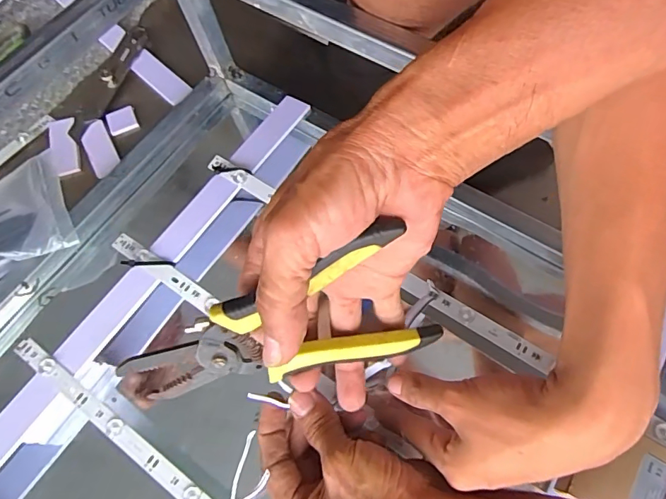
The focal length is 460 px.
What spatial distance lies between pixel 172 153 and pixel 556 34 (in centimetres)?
40.3

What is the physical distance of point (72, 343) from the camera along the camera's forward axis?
15.16 inches

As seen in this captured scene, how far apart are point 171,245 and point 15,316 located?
0.504 ft

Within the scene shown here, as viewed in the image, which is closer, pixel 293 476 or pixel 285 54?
pixel 293 476

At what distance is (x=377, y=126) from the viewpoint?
0.645 ft

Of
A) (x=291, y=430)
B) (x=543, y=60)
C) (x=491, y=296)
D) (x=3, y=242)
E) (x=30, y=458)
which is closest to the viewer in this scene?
(x=543, y=60)

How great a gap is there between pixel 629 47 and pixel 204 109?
416 mm

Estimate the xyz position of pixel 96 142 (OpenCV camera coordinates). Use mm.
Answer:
(-240, -110, 499)

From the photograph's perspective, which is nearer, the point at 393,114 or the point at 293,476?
the point at 393,114

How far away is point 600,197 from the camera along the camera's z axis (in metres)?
0.210

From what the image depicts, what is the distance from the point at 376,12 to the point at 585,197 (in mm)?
185

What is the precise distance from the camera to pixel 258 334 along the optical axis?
0.799ft

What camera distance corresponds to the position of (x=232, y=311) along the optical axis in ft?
0.763

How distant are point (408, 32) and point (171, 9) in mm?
362

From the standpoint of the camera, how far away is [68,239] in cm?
42.6

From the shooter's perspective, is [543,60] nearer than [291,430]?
Yes

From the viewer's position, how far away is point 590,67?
0.173 meters

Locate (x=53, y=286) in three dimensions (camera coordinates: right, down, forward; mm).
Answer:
(-253, 33, 449)

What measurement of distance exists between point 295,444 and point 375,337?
0.106 metres

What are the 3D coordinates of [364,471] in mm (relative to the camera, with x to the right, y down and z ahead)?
(19, 126, 264)

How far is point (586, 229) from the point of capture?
21.4cm

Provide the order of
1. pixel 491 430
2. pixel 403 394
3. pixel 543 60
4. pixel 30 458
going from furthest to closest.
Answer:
pixel 30 458 > pixel 403 394 > pixel 491 430 > pixel 543 60

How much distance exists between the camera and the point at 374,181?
198 mm
